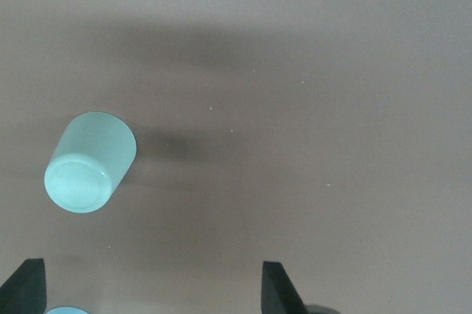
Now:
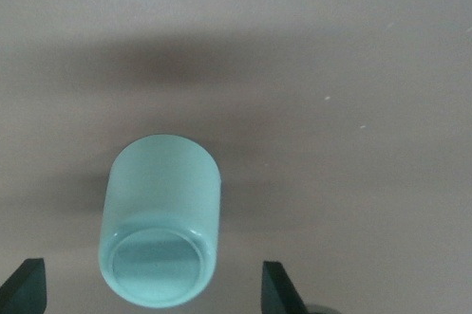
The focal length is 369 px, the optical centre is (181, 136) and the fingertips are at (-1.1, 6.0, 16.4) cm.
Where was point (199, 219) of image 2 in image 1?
[107, 167]
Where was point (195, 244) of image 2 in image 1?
[101, 179]
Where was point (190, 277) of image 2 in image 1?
[94, 197]
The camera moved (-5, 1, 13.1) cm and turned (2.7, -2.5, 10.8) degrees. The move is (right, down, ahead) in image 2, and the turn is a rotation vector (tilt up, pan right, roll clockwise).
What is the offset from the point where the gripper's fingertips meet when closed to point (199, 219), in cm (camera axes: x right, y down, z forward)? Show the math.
Match in image 1: (107, 167)
Lens distortion: small
Without the rotation = (107, 167) rotated by (-2.7, 2.5, -10.8) degrees = (132, 196)
Shift in x = 132 − 199 = -67 px
Pixels from centre = 132 − 181 = -49 px
Depth = (focal length × move right − pixels from centre × move ahead) ÷ shift = (369 × (-5) − (-49) × 13.1) ÷ (-67) = (-1845 − (-641.9)) ÷ (-67) = -1203.1 ÷ (-67) = 18.0 cm
Right of the camera = (x − centre x) × depth ÷ focal length = (199 − 181) × 18.0 ÷ 369 = 0.9 cm
Down from the camera = (y − centre y) × depth ÷ focal length = (219 − 136) × 18.0 ÷ 369 = 4.0 cm
Offset = (right, down, depth) − fingertips = (0.9, 4.0, 18.0) − (-1.1, 6.0, 16.4) = (2.0, -2.0, 1.6) cm
Would closing now pinch that exact spot? no
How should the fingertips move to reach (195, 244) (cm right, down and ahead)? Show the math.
Match in image 1: (101, 179)
Lens distortion: small
Without the rotation = (101, 179) rotated by (-2.7, 2.5, -10.8) degrees = (128, 209)
Shift in x = 128 − 195 = -67 px
Pixels from centre = 128 − 181 = -53 px
Depth = (focal length × move right − pixels from centre × move ahead) ÷ shift = (369 × (-5) − (-53) × 13.1) ÷ (-67) = (-1845 − (-694.3)) ÷ (-67) = -1150.7 ÷ (-67) = 17.2 cm
Right of the camera = (x − centre x) × depth ÷ focal length = (195 − 181) × 17.2 ÷ 369 = 0.7 cm
Down from the camera = (y − centre y) × depth ÷ focal length = (244 − 136) × 17.2 ÷ 369 = 5.0 cm
Offset = (right, down, depth) − fingertips = (0.7, 5.0, 17.2) − (-1.1, 6.0, 16.4) = (1.8, -1.0, 0.8) cm
Would closing now pinch that exact spot? maybe
